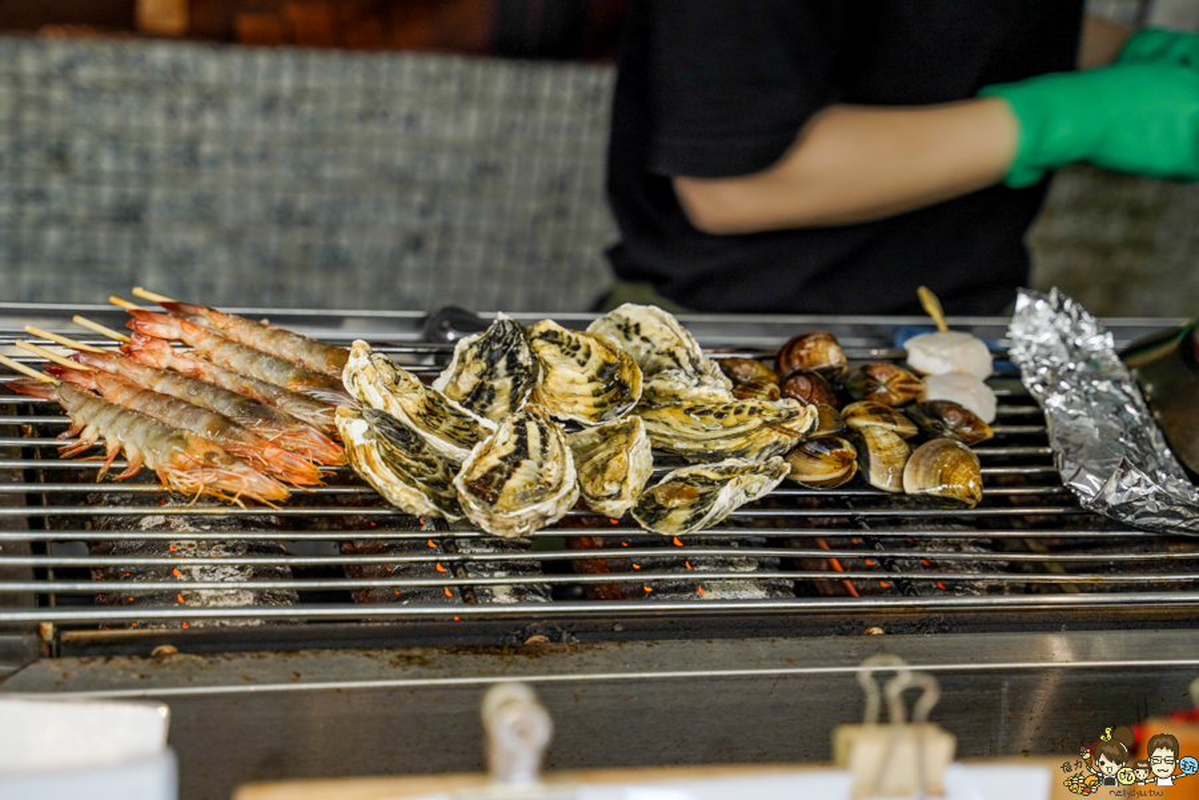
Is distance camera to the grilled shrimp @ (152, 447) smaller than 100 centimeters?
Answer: Yes
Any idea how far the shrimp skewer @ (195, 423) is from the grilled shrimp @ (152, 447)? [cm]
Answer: 3.3
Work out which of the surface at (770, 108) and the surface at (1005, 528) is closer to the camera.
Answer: surface at (1005, 528)
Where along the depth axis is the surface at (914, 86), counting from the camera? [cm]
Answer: 84.9
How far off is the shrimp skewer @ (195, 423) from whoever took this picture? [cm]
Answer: 61.7
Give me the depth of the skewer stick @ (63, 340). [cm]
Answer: 63.4
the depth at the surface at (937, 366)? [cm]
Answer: 71.8
